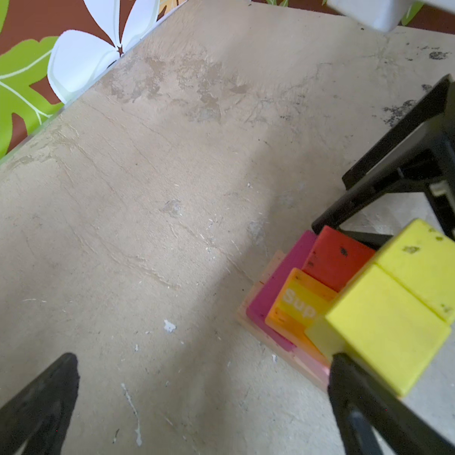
On a mirror-reversed display of this view, which side of the magenta block seen at [259, 307] would the red block seen at [338, 256] show up on, left or right?
Answer: left
Which direction, right or left, do you sweep the red block seen at [338, 256] to get it farther from the gripper, as the camera sees it?
Answer: right
The orange block seen at [305, 297] gets reached by a sideways scan starting at the image centre if the scan goes which way, right or left?
Answer: right
